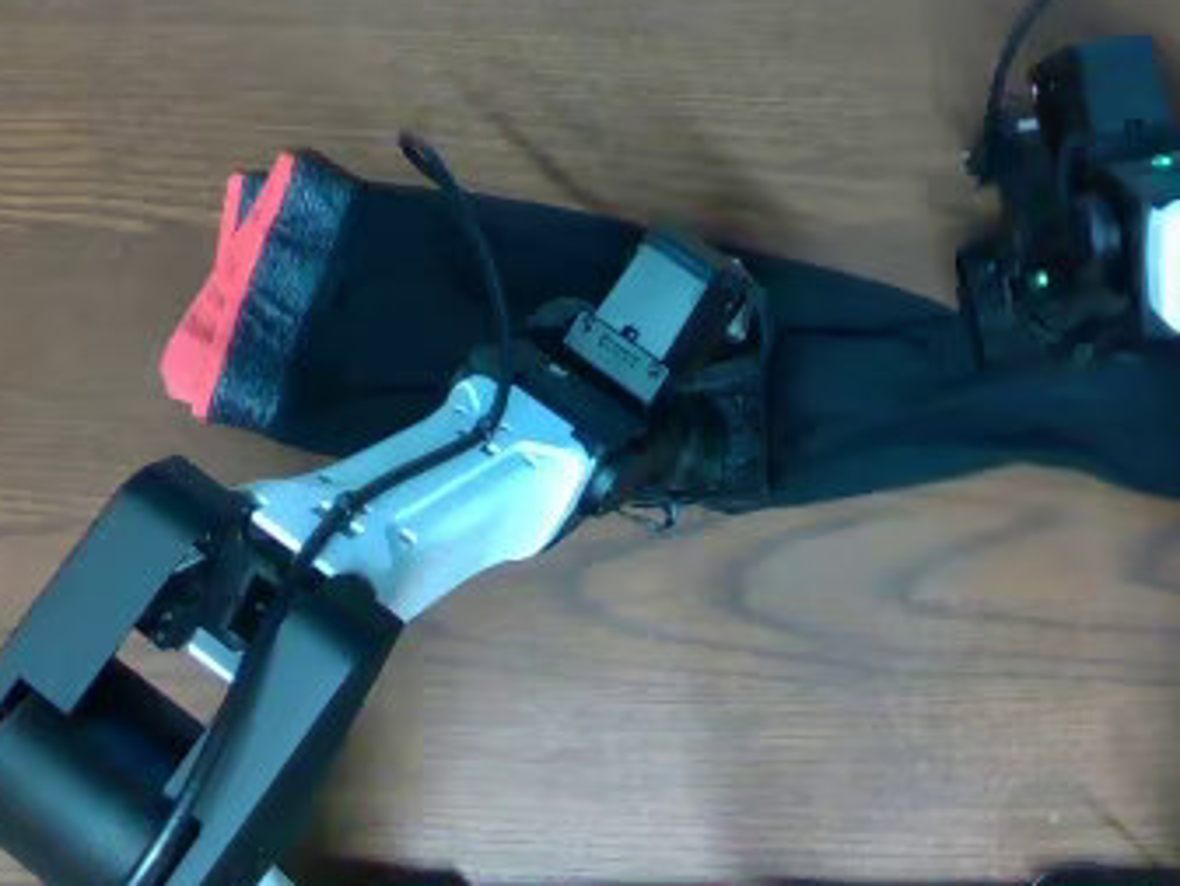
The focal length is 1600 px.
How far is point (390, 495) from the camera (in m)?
0.533
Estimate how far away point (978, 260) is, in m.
0.852
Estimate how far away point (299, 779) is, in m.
0.470
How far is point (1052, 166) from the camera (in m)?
0.783
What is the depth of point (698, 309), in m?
0.701
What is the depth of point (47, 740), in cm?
46.0
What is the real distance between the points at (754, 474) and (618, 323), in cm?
13.6
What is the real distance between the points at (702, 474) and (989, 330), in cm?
17.7
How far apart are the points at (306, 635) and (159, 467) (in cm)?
7.1
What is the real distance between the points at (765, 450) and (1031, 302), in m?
0.162
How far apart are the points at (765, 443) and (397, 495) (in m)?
0.303
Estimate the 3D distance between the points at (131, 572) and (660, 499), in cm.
39.6
